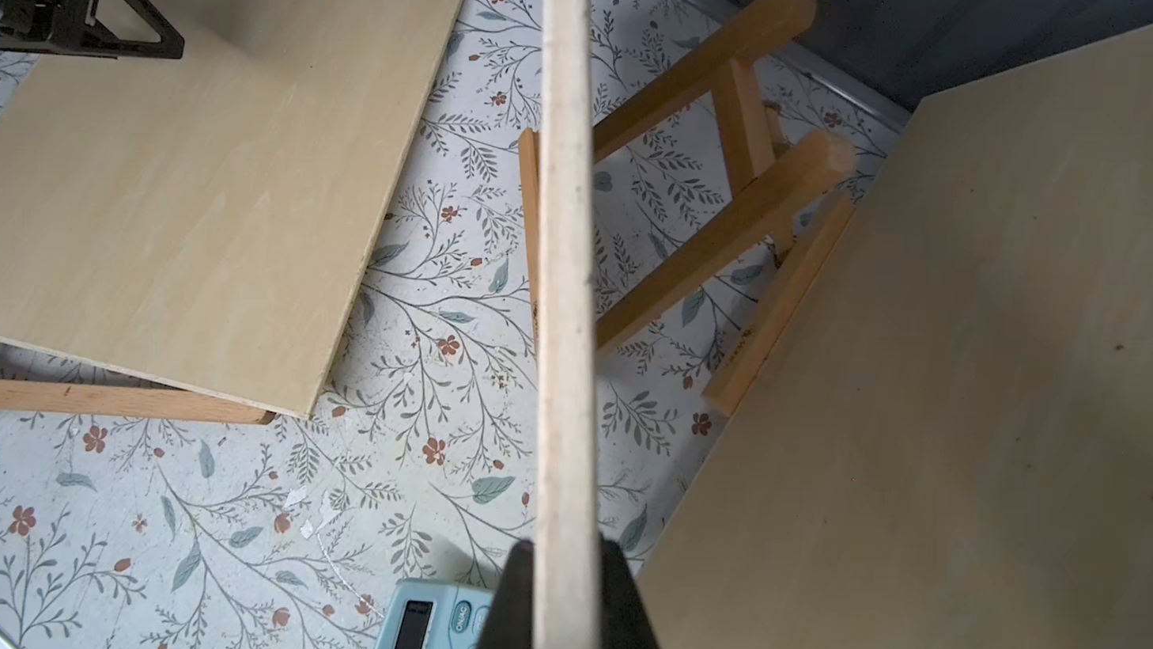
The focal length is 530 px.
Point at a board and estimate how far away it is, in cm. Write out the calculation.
Pixel: (151, 227)
Edges: (32, 69), (390, 198)
Apparent size = √((390 − 32)² + (198 − 69)²) = 381 px
Actual size ≈ 29.6 cm
Distance = focal length × actual size / apparent size = 530 × 29.6 / 381 = 41.2 cm
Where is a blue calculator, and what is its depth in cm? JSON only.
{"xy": [436, 612], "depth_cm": 34.7}
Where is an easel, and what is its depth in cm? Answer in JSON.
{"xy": [784, 174], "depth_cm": 23.3}
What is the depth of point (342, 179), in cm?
41.9
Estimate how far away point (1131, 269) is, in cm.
24.3
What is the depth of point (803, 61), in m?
0.520
